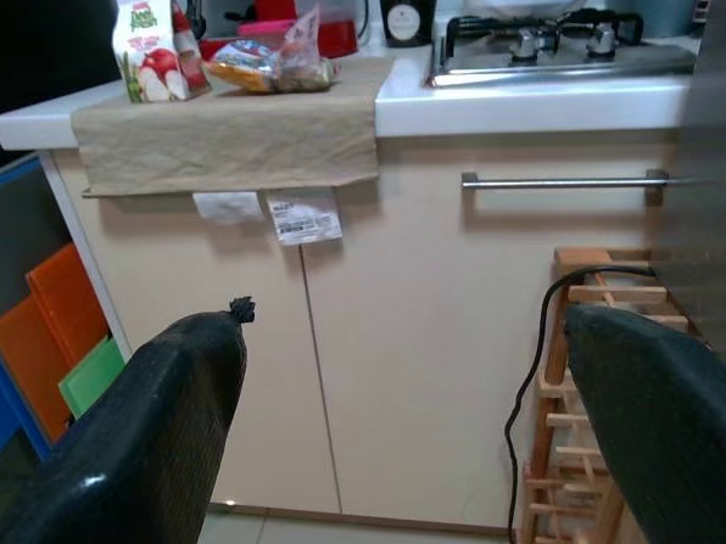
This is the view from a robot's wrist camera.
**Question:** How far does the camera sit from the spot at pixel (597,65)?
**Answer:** Roughly 483 millimeters from the viewpoint.

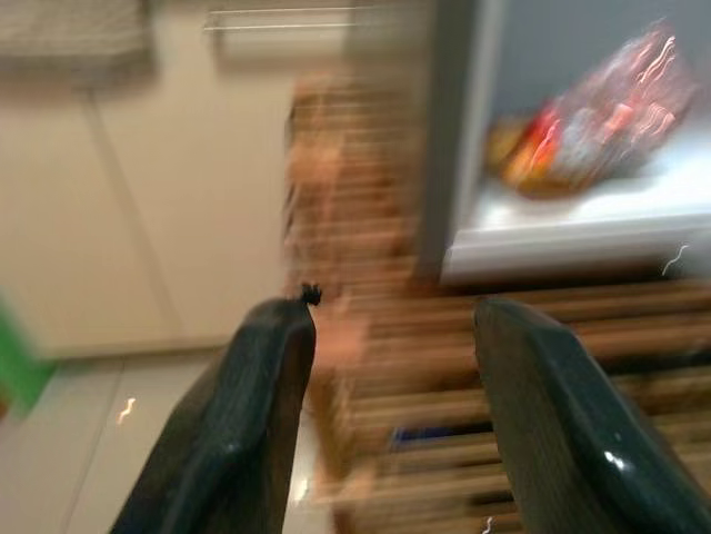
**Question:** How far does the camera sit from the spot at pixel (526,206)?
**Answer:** Roughly 312 millimeters from the viewpoint.

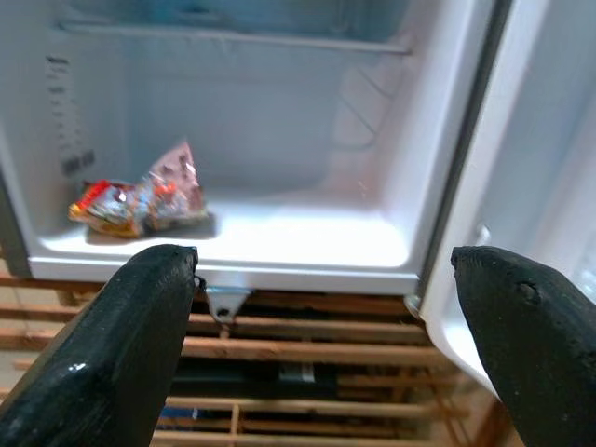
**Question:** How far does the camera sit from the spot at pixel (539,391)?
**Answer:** Roughly 69 millimeters from the viewpoint.

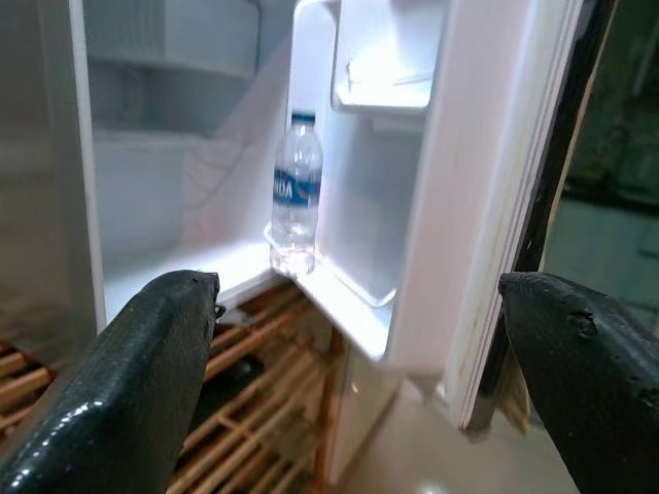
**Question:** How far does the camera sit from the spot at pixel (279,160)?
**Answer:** Roughly 517 millimeters from the viewpoint.

